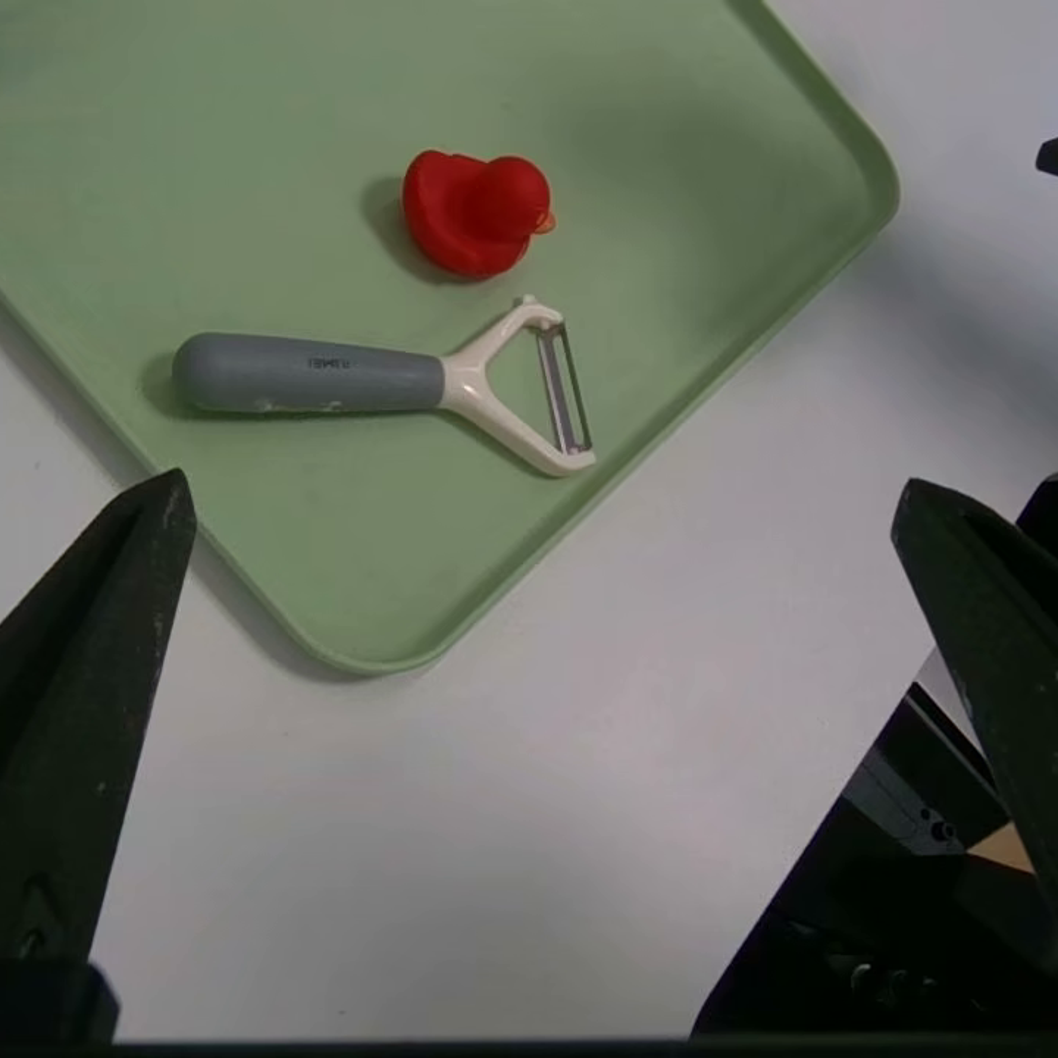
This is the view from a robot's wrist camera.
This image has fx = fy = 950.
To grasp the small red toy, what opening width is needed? Around 5.3 centimetres.
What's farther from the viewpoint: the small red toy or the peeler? The small red toy.
